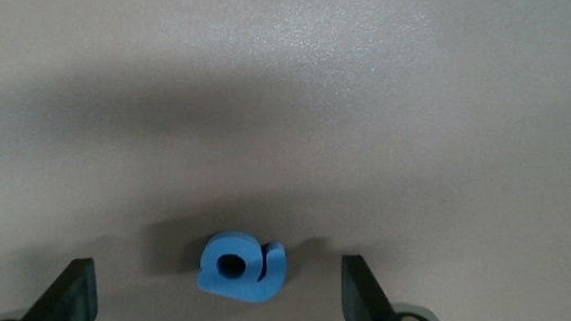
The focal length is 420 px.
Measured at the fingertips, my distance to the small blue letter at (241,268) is 1 centimeter.
